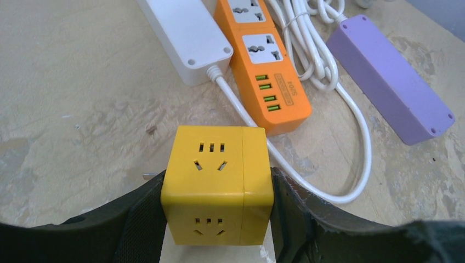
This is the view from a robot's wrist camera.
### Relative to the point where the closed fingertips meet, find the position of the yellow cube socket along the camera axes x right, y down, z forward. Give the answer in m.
-0.002, 0.005, -0.028

